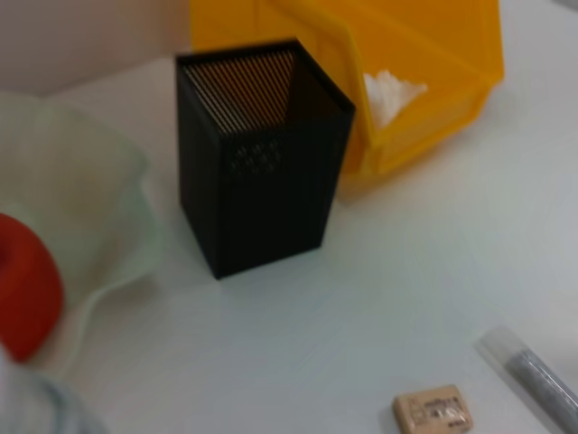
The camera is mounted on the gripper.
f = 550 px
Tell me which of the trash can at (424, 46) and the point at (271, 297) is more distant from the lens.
the trash can at (424, 46)
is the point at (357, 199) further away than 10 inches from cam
yes
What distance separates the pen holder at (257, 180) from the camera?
10.7 inches
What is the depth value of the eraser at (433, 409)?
10.6 inches
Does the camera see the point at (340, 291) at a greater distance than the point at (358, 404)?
yes
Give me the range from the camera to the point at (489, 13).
14.8 inches
